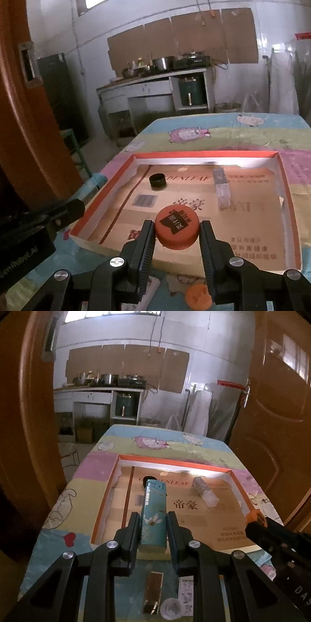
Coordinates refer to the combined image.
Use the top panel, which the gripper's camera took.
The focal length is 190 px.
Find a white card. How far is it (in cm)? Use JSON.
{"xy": [142, 307], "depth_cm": 16.5}
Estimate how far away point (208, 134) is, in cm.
49.6
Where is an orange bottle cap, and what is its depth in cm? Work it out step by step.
Position in the image: (176, 227)
Edge pixels: (176, 204), (179, 250)
Size in the image = √((179 − 176)² + (250 − 204)²) = 46 px
Real size ≈ 3.1 cm
Distance from the camera = focal length × real size / size in the image = 190 × 3.1 / 46 = 12.8 cm
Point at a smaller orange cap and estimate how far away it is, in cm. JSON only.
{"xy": [196, 298], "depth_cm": 16.3}
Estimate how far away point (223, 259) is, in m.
0.08
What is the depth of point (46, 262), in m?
0.23
